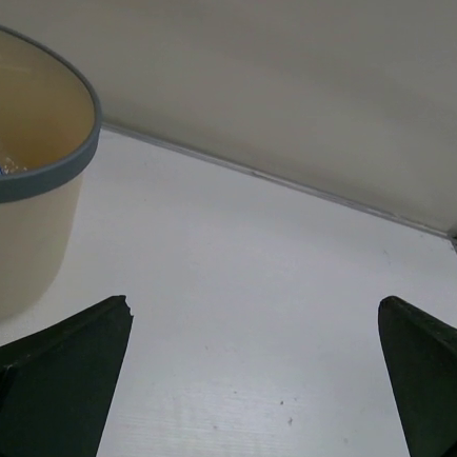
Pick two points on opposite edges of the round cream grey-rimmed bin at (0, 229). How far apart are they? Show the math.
True size ≈ 29.7 cm
Edges: (15, 33), (15, 313)
Size in pixels = 313 − 33 = 280 px
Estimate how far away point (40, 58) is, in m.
0.420
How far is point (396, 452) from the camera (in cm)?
61.1
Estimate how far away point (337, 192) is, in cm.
99.3
